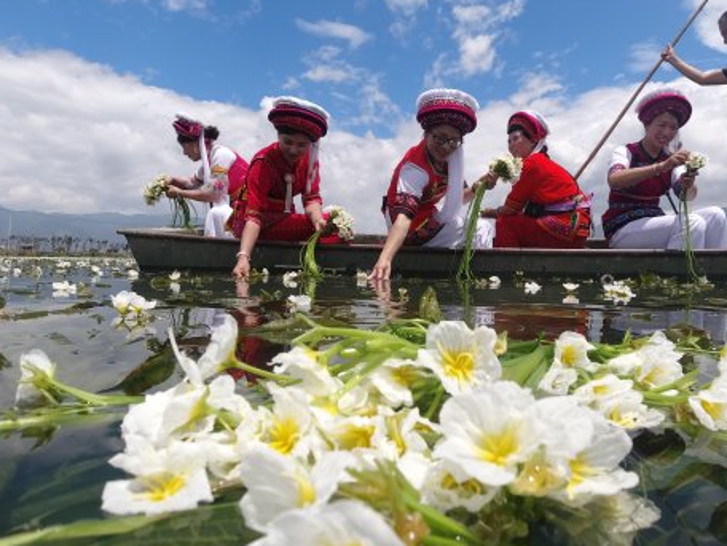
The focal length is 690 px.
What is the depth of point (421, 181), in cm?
429.3
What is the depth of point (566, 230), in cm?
466.0
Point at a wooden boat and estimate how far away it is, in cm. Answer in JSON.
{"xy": [526, 261], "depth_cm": 419.8}
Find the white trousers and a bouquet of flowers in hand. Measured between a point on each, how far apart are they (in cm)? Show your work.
White trousers: pixel (675, 232), depth: about 452.3 cm
Bouquet of flowers in hand: pixel (692, 173), depth: about 429.9 cm
Offset across the image: about 35.9 cm
Depth offset = 452.3 - 429.9 = 22.4 cm
Distance = sqrt(offset across the image^2 + depth offset^2) = sqrt(35.9^2 + 22.4^2) = 42.3 cm
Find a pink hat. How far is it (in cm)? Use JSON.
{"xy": [447, 109], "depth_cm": 413.2}
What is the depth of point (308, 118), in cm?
461.5
